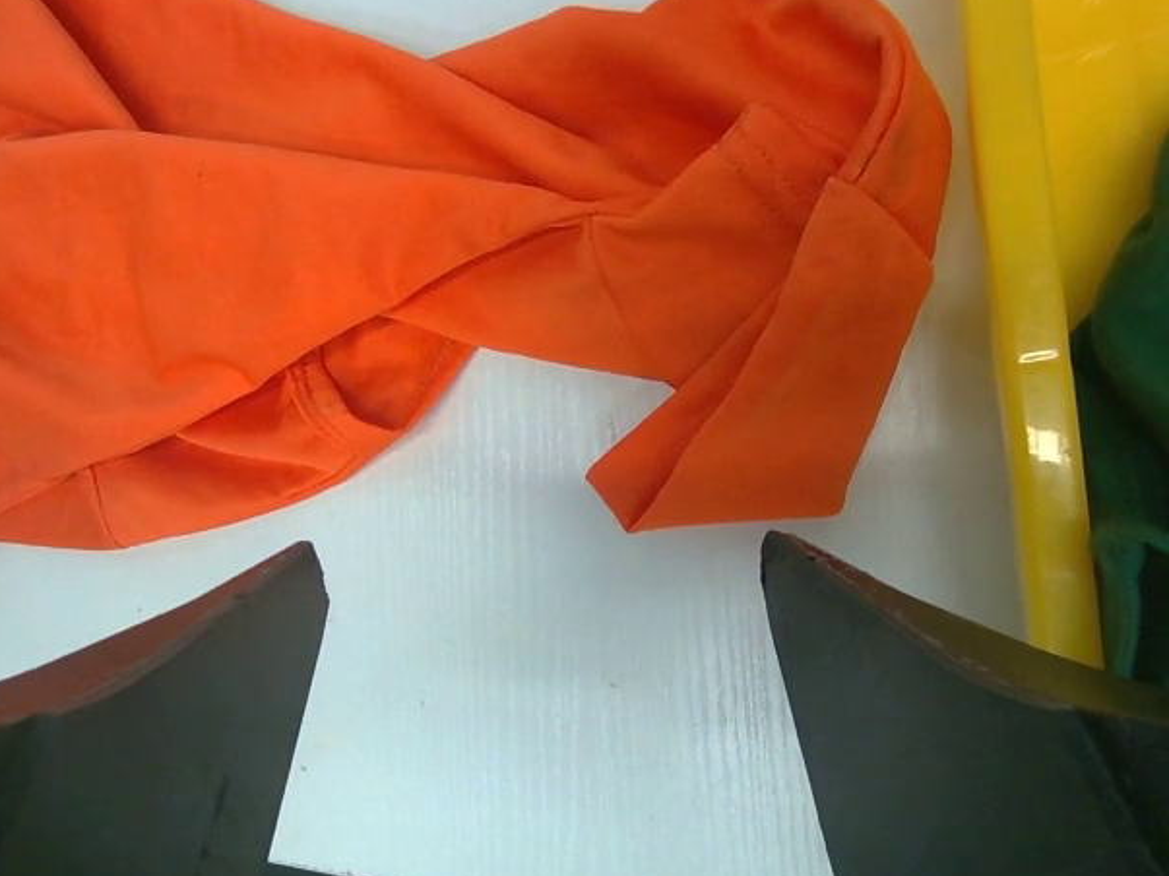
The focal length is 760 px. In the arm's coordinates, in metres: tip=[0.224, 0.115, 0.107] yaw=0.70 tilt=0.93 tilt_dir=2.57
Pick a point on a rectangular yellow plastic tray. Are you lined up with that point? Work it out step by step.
Rectangular yellow plastic tray: at (1067, 64)
Spot straight below the gripper: (649, 517)
Gap right in the image ≈ 0.108 m
Gap up in the image ≈ 0.119 m
Image right, in the arm's axes = (cos(yaw), sin(yaw)) = (cos(0.70), sin(0.70)) = (0.765, 0.644)
Image up, in the arm's axes = (-sin(yaw), cos(yaw)) = (-0.644, 0.765)
Move = gap right * image right + gap up * image up = 0.108 * (0.765, 0.644) + 0.119 * (-0.644, 0.765) = (0.006, 0.161) m
Goal = tip + move = (0.224, 0.115) + (0.006, 0.161) = (0.230, 0.276) m
Length of the move = sqrt(0.006^2 + 0.161^2) = 0.161 m
Lined up (within 0.02 m)? 0.161 >= 0.02, so no
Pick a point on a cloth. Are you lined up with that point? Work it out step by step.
Cloth: at (231, 229)
Spot straight below the gripper: (649, 517)
Gap right in the image ≈ -0.148 m
Gap up in the image ≈ 0.099 m
Image right, in the arm's axes = (cos(yaw), sin(yaw)) = (cos(0.70), sin(0.70)) = (0.765, 0.644)
Image up, in the arm's axes = (-sin(yaw), cos(yaw)) = (-0.644, 0.765)
Move = gap right * image right + gap up * image up = -0.148 * (0.765, 0.644) + 0.099 * (-0.644, 0.765) = (-0.177, -0.020) m
Goal = tip + move = (0.224, 0.115) + (-0.177, -0.020) = (0.047, 0.095) m
Length of the move = sqrt((-0.177)^2 + (-0.020)^2) = 0.178 m
Lined up (within 0.02 m)? 0.178 >= 0.02, so no
